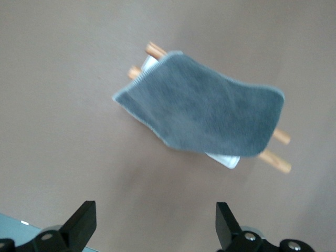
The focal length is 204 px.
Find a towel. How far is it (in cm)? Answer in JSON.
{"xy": [202, 112], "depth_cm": 24.6}
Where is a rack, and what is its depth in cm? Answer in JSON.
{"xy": [274, 157], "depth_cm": 27.1}
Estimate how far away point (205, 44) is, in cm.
36.5
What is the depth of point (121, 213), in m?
0.366
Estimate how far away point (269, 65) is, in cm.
38.9
